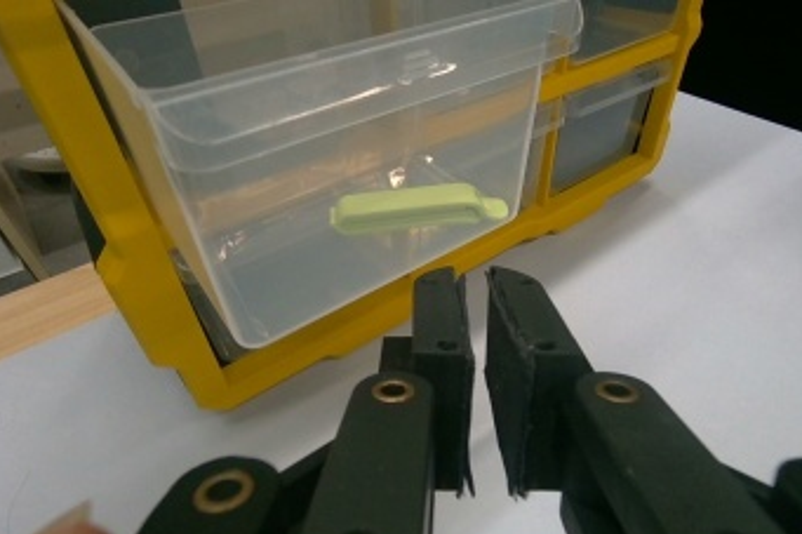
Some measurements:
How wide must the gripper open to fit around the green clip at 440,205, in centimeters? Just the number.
1.2

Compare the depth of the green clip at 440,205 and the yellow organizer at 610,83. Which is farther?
yellow organizer

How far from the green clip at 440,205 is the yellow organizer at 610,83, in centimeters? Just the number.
23.4

